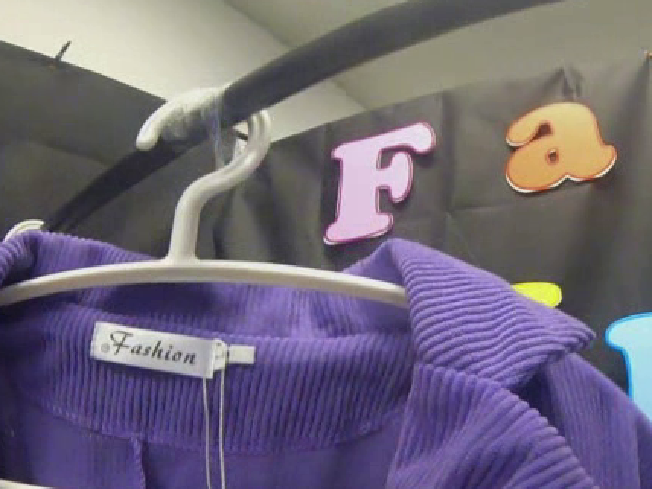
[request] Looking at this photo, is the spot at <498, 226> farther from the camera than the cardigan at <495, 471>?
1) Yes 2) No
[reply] 1
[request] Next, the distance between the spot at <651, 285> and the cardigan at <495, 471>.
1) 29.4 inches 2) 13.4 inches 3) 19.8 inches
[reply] 1
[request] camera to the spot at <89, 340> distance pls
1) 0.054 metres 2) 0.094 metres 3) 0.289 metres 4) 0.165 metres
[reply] 4
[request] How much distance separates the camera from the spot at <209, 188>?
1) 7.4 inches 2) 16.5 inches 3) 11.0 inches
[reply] 1
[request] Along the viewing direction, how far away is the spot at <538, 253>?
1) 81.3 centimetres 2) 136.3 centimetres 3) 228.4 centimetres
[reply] 1
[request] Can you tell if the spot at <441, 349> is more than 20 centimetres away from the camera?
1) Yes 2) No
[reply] 2
